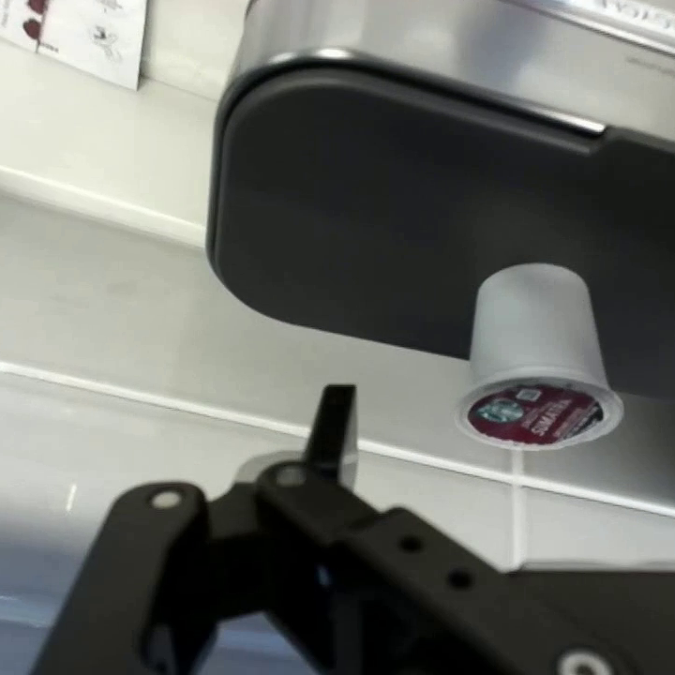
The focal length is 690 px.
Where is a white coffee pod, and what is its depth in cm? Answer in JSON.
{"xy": [539, 404], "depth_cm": 20.6}
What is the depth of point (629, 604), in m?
0.089
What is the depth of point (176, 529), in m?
0.100
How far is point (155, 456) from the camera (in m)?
0.337
